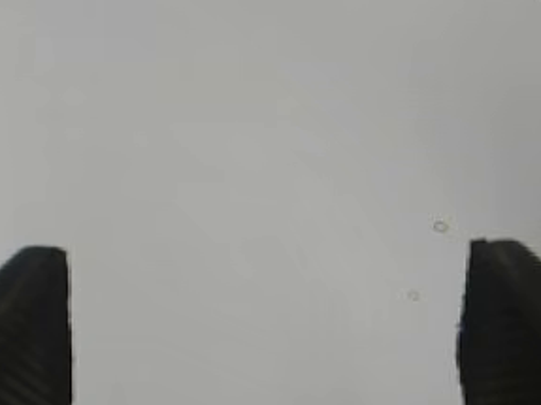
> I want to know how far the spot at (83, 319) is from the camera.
That's 37.0 cm.
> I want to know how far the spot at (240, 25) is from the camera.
That's 45.3 cm.
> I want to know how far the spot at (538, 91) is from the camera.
That's 43.9 cm.
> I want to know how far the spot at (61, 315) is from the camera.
That's 11.4 cm.
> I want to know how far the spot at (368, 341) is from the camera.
That's 36.9 cm.
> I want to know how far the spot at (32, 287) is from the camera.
That's 10.5 cm.
